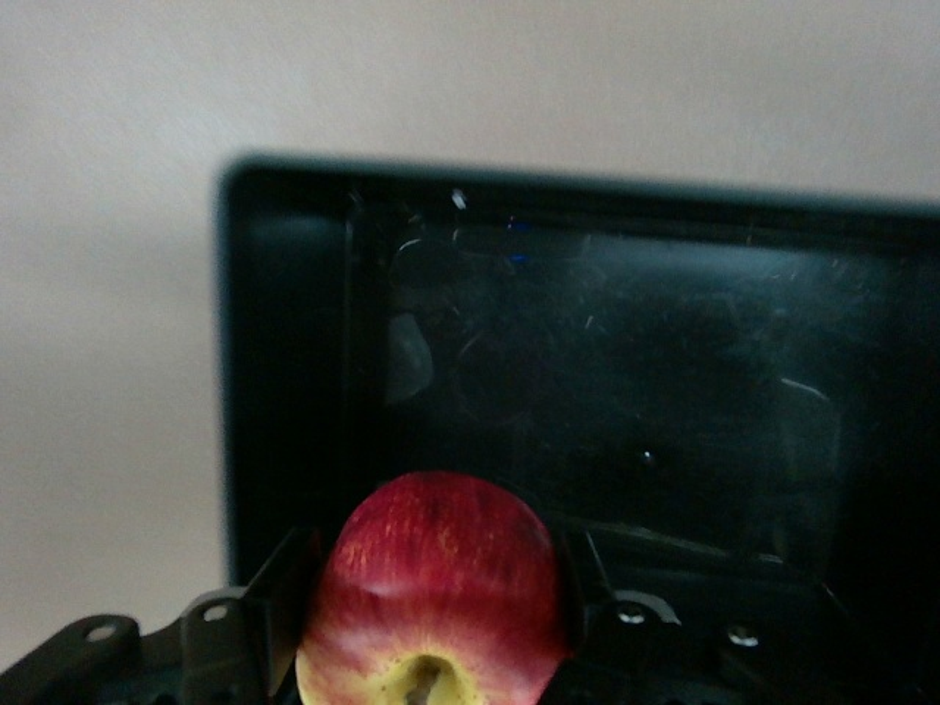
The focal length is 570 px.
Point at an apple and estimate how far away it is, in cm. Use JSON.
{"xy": [438, 605], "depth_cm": 12.3}
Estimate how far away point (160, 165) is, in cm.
27.2
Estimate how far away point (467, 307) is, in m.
0.27
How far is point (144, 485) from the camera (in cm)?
31.1
